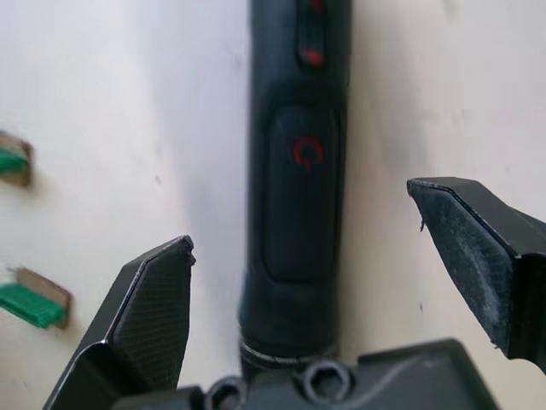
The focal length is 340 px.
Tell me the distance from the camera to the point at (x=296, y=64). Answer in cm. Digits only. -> 10.9
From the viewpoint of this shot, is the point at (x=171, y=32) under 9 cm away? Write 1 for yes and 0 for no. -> 0
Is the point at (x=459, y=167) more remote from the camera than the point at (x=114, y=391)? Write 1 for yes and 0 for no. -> 1
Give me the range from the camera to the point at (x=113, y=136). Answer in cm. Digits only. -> 15.6
